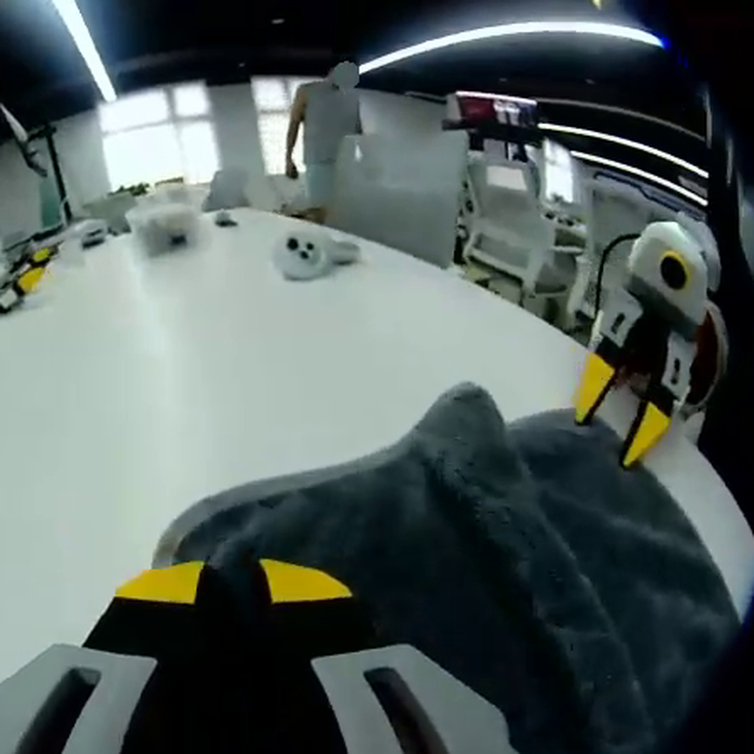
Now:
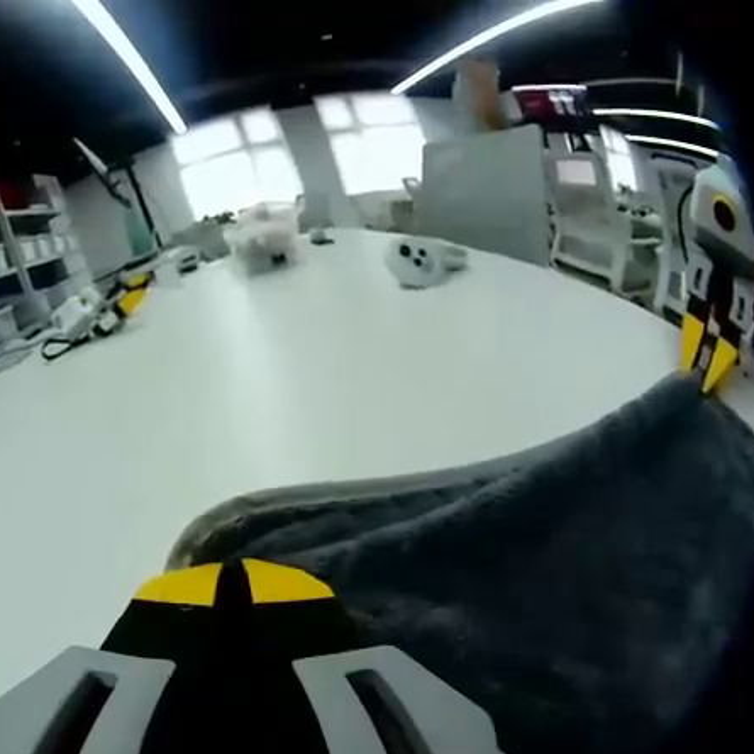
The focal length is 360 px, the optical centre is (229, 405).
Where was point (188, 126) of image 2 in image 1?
[119, 95]
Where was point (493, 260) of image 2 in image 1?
[391, 256]
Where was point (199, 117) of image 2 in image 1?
[130, 87]
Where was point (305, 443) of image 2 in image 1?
[162, 430]
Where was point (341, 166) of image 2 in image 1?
[266, 146]
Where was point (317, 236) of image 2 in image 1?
[221, 217]
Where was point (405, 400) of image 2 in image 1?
[260, 393]
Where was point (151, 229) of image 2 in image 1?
[62, 201]
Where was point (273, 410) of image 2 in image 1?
[140, 398]
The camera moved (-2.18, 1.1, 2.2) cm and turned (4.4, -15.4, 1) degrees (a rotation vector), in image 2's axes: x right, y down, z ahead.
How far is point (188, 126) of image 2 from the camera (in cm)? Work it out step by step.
Same point in image 1: (119, 95)
Lens distortion: too large to triangulate
Depth by eye ≈ 414.2 cm
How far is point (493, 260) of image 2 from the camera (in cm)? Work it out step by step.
Same point in image 1: (391, 256)
Lens distortion: too large to triangulate
Depth by eye ≈ 37.6 cm
